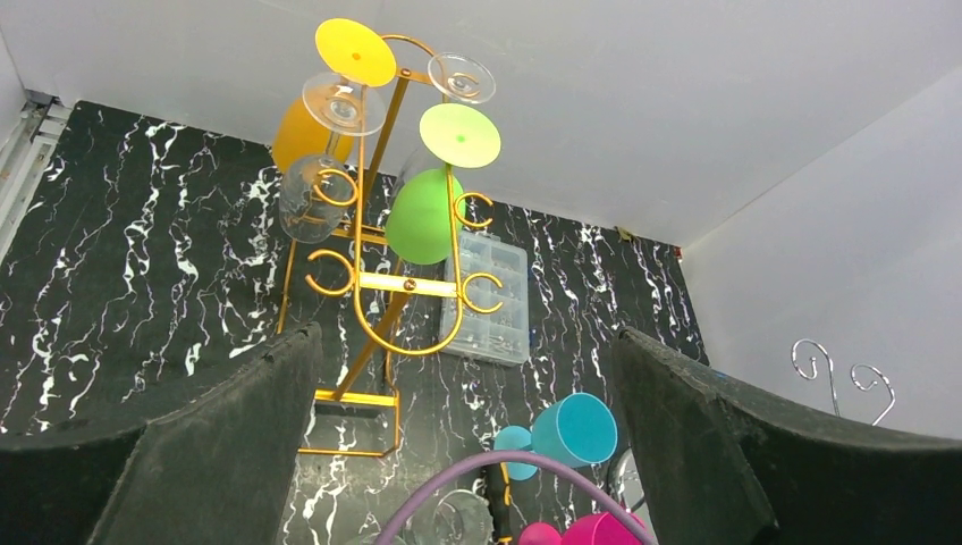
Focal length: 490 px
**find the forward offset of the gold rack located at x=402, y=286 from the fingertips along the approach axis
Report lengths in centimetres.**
The along-axis distance from the fingertips to the gold rack located at x=402, y=286 works out to 14.0 centimetres.

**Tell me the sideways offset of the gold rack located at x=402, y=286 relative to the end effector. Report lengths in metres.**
The lateral offset of the gold rack located at x=402, y=286 from the gripper fingertips is 0.048 metres left.

